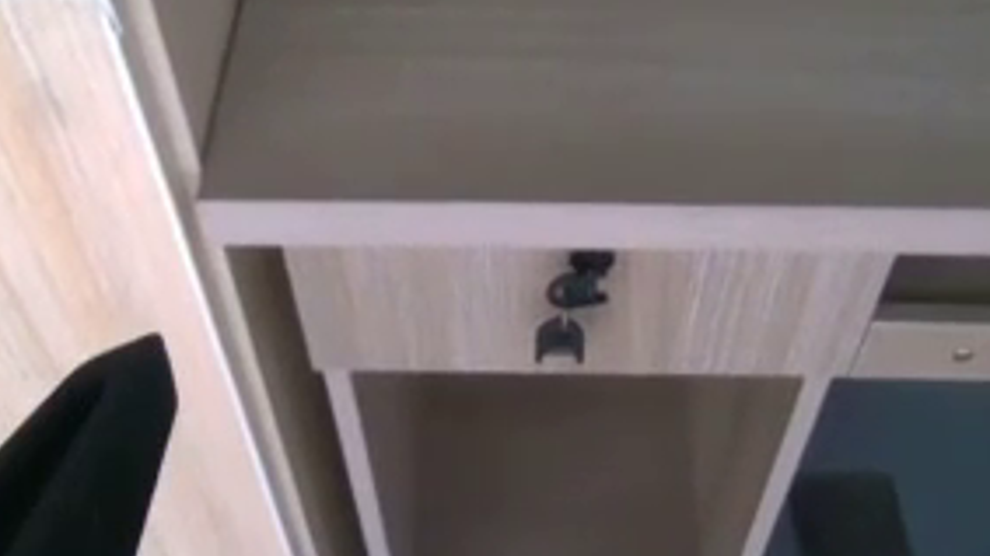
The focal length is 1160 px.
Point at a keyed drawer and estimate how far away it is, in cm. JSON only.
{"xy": [456, 309], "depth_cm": 58.7}
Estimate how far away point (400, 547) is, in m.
0.93
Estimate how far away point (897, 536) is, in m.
1.21
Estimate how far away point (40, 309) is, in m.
0.57
